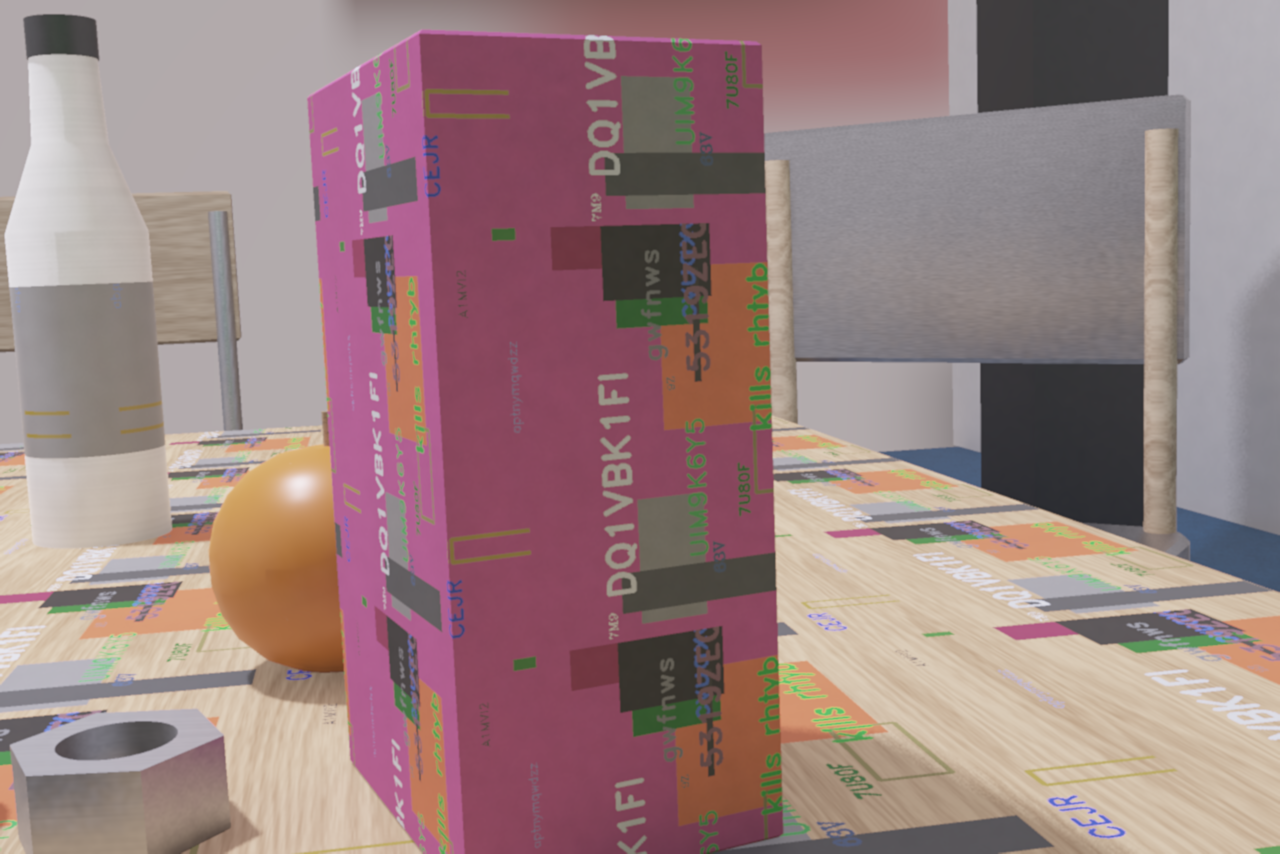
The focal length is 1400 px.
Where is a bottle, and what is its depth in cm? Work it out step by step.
Pixel: (83, 312)
Opposite edges: (58, 14), (103, 546)
Size in pixels = √((103 − 58)² + (546 − 14)²) = 534 px
True size ≈ 23.1 cm
Distance = focal length × true size / size in pixels = 1400 × 23.1 / 534 = 60.6 cm
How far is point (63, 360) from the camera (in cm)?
60.4
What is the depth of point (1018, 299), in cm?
132.1
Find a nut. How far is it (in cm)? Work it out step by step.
Pixel: (124, 791)
Opposite edges: (14, 788), (227, 779)
Size in pixels = √((227 − 14)² + (788 − 779)²) = 213 px
True size ≈ 4.1 cm
Distance = focal length × true size / size in pixels = 1400 × 4.1 / 213 = 26.9 cm
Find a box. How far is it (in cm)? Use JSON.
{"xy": [553, 439], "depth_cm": 25.0}
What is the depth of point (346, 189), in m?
0.287
